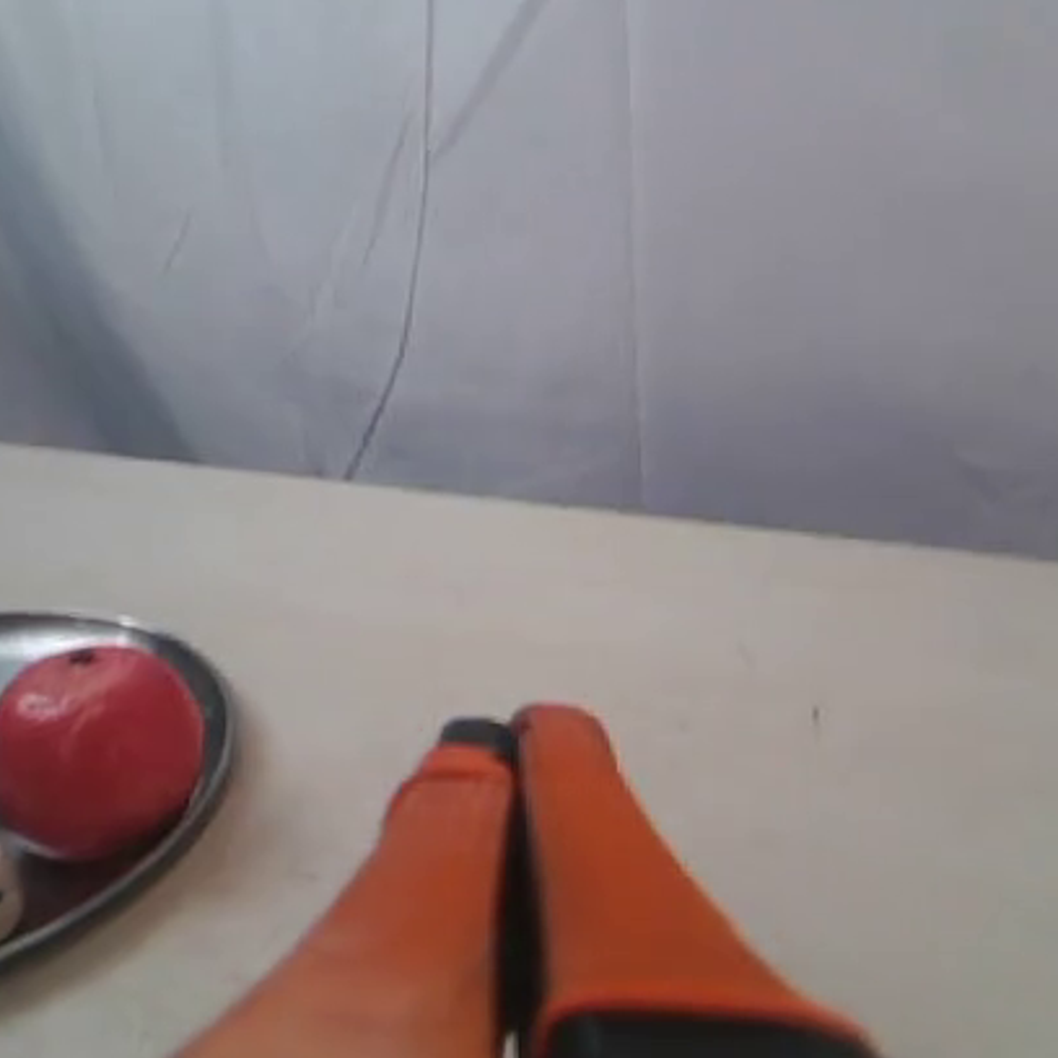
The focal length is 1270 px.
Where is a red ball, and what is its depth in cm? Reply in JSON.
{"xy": [92, 750], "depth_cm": 45.9}
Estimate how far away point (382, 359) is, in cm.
94.5
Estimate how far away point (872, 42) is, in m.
0.727
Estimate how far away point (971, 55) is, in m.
0.709
